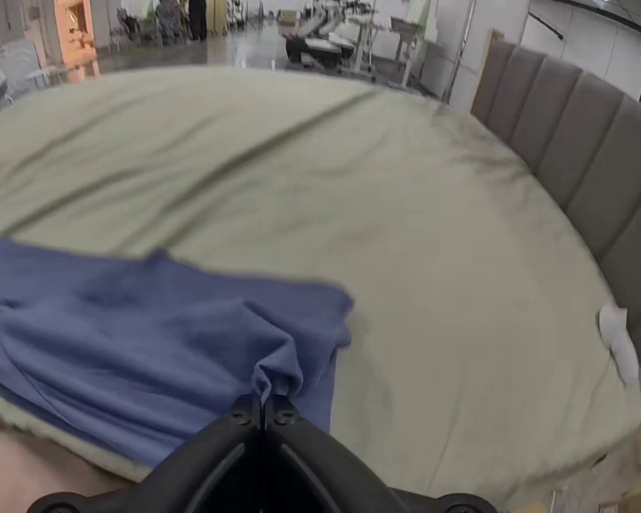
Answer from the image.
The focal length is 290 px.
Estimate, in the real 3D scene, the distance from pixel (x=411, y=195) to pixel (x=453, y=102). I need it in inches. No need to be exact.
That's roughly 130 in.

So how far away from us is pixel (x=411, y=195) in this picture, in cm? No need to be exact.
The depth is 41 cm.

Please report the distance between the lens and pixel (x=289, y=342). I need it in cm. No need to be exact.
It's 16 cm away.

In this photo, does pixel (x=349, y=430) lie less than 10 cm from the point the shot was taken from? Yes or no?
no

